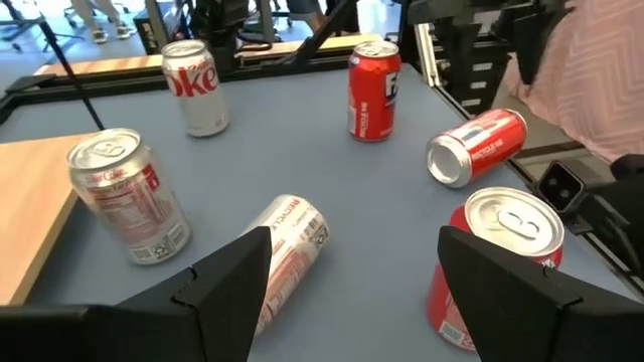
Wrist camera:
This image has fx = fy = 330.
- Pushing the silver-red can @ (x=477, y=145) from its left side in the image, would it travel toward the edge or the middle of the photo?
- The edge.
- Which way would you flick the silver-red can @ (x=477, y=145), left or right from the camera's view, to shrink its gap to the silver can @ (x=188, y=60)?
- Left.
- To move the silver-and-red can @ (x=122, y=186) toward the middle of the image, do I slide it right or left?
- Right.
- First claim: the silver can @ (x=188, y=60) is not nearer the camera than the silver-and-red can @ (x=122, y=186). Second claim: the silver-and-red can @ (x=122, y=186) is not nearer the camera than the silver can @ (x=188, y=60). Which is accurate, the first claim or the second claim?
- The first claim.
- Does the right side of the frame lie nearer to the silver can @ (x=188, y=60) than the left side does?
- No.
